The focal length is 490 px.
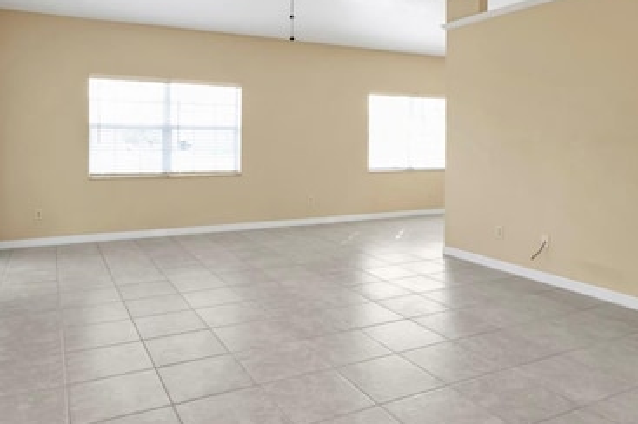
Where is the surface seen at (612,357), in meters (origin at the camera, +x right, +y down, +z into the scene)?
(1.72, 0.83, 3.09)

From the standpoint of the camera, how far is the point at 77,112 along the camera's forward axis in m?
5.99

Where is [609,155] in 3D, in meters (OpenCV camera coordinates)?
(2.29, -0.47, 3.95)

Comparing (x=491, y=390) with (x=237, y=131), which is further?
(x=237, y=131)

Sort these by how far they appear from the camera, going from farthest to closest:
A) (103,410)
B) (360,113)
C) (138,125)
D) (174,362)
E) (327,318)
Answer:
(360,113) → (138,125) → (327,318) → (174,362) → (103,410)

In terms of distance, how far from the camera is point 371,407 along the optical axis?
2.48m

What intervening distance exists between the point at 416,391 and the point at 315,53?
19.6 ft

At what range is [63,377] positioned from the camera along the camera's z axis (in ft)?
8.92

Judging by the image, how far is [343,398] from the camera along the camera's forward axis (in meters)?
2.55

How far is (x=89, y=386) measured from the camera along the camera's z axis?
263cm

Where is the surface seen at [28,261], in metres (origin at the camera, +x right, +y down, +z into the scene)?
(-3.06, 0.50, 5.23)

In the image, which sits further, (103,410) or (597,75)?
(597,75)

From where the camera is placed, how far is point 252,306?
154 inches

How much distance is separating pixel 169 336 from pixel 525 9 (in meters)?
4.09

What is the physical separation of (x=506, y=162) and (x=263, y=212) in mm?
3718

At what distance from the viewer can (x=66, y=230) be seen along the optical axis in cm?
610

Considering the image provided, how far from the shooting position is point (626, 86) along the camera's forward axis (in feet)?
12.4

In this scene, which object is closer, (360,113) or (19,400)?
(19,400)

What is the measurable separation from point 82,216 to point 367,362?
4.62 meters

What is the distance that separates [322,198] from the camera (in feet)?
25.8

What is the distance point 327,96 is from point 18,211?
455cm

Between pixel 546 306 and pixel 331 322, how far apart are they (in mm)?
1719

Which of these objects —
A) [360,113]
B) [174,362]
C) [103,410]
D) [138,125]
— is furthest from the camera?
[360,113]
